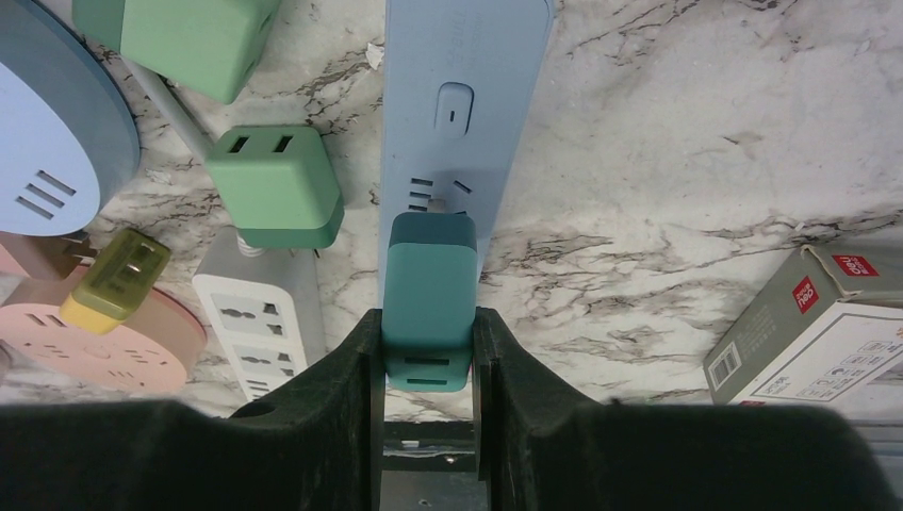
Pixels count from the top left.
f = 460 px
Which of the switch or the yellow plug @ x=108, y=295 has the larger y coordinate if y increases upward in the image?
The switch.
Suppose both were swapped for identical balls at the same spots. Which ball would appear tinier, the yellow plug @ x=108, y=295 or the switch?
The yellow plug.
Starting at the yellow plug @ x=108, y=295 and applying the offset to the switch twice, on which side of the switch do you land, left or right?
Right.
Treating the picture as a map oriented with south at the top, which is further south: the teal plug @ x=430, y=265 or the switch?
The switch.
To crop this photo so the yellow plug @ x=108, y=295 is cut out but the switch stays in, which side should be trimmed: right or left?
Left.
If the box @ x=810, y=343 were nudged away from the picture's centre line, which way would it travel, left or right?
Right.
